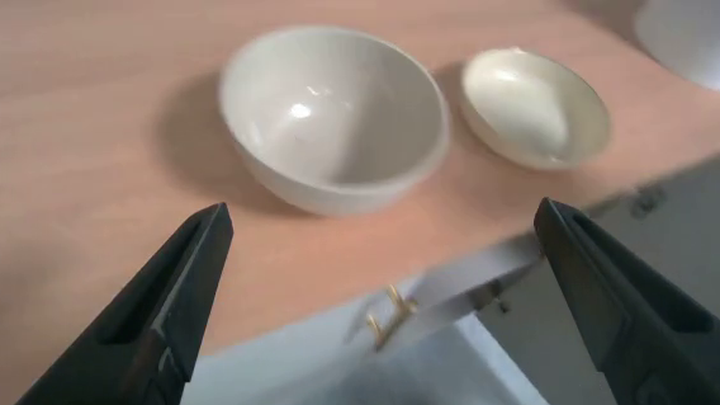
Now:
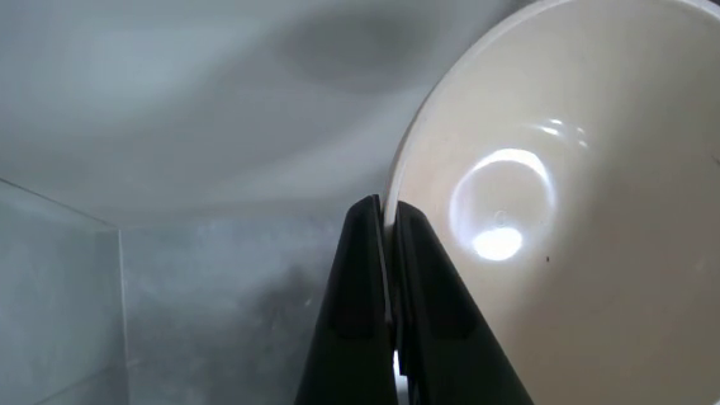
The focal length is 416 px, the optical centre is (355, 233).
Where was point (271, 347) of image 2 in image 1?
out of view
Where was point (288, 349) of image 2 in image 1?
out of view
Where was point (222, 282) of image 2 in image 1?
out of view
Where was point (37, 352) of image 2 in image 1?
out of view
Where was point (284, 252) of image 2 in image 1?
out of view
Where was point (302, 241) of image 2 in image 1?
out of view
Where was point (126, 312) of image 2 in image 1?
out of view
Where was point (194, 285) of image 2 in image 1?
out of view
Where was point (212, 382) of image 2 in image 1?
out of view
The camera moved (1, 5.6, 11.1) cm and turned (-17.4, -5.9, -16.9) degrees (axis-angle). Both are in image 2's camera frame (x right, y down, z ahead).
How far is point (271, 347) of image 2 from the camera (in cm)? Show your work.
Match in image 1: out of view, so can't triangulate
Estimated depth ~ 78.9 cm
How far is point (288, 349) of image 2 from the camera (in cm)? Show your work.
Match in image 1: out of view, so can't triangulate
Estimated depth ~ 79.7 cm
